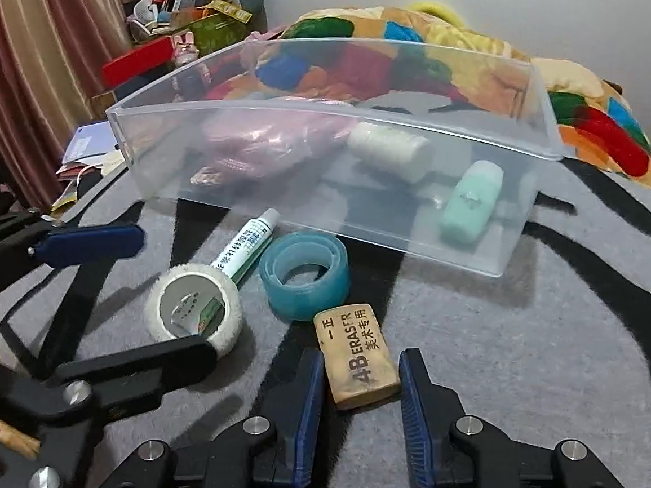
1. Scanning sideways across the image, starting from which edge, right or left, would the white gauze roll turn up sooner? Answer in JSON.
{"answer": "left"}
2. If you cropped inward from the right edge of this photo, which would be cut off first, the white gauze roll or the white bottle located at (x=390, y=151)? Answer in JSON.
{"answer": "the white bottle"}
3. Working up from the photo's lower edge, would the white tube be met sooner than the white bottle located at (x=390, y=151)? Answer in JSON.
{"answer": "yes"}
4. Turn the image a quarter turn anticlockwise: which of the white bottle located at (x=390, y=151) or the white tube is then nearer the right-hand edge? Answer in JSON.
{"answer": "the white tube"}
